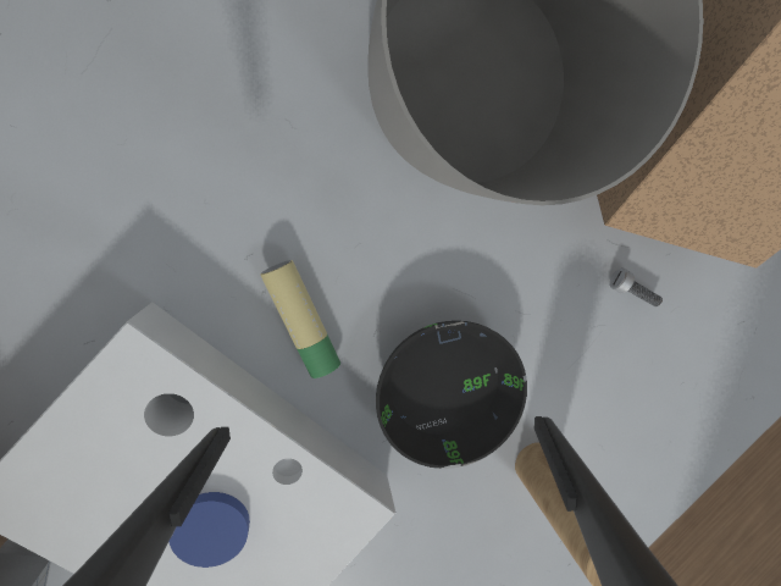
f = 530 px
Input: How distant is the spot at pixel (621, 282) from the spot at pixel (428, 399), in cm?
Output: Roughly 10.7 centimetres.
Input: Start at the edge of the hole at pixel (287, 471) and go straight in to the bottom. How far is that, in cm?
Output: Roughly 0.6 centimetres.
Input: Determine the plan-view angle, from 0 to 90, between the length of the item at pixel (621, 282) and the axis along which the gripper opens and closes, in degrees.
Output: Roughly 30°.
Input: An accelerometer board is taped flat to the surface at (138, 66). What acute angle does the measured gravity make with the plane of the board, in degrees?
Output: Roughly 90°.
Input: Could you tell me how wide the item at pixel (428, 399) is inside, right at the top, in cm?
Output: Roughly 6.6 centimetres.
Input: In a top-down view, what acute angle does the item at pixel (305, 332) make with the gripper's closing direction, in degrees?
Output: Roughly 69°.
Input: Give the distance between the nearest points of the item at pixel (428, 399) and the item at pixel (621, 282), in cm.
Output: Roughly 6.0 centimetres.
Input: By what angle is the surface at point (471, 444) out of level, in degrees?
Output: Roughly 67°.
